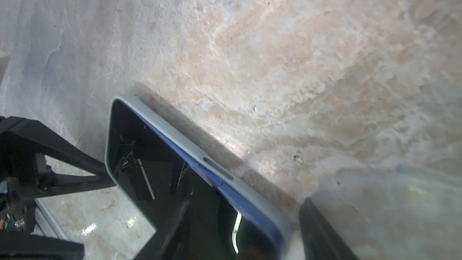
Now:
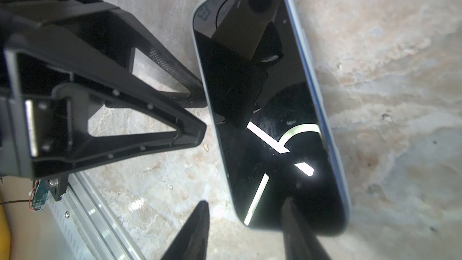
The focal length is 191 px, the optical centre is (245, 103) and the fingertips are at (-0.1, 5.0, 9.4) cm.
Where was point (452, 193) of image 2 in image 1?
[357, 232]
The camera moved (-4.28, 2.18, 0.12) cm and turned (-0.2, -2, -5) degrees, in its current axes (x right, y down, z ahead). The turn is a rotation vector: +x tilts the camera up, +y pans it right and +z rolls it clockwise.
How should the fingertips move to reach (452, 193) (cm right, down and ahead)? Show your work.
In image 1: (357, 232)
Lens distortion: small
Without the rotation = (357, 232) rotated by (0.2, 2, 5) degrees = (354, 243)
Shift in x = 354 - 452 = -98 px
Pixels from centre = 354 - 245 = 109 px
Depth = (focal length * move right - pixels from centre * move ahead) / shift = (191 * (-4.28) - 109 * 0.12) / (-98) = (-817.48 - 13.08) / (-98) = -830.56 / (-98) = 8.5 cm
Right of the camera ≈ 9.3 cm
Down from the camera ≈ 3.8 cm
Offset = (right, down, depth) - fingertips = (9.3, 3.8, 8.5) - (-0.1, 5.0, 9.4) = (9.4, -1.2, -0.9) cm
Between the fingers? no
